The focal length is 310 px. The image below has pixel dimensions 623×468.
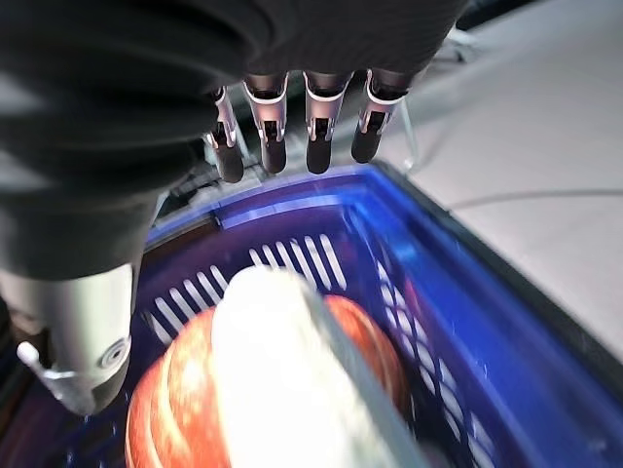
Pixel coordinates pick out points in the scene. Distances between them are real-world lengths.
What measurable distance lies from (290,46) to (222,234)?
9.75 inches

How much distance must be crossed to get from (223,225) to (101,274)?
0.24m

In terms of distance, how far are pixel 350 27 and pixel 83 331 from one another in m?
0.09

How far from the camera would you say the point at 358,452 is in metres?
0.09

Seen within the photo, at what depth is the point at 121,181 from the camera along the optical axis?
0.06 meters

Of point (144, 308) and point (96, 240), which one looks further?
point (144, 308)

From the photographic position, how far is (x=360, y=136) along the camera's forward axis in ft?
0.51

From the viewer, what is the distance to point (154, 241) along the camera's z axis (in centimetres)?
28.8

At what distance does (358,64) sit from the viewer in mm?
79

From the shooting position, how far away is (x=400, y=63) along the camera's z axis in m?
0.08

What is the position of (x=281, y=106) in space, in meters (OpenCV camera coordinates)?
(-0.007, -0.062, 0.136)

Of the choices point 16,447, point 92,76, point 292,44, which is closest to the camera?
point 92,76

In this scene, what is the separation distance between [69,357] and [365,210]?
9.48 inches

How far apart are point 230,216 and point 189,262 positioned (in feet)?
0.20

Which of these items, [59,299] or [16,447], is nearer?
[59,299]

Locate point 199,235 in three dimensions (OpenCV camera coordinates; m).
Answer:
(-0.094, -0.013, 0.297)

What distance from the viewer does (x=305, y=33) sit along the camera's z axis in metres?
0.06

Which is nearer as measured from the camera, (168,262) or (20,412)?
(20,412)

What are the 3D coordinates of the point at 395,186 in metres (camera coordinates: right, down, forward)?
(0.078, -0.048, 0.243)

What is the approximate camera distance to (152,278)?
300 millimetres

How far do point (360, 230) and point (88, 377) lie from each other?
24.3cm

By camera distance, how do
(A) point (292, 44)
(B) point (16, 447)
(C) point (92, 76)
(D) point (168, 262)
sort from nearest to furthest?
(C) point (92, 76), (A) point (292, 44), (B) point (16, 447), (D) point (168, 262)

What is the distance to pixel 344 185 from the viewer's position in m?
0.28
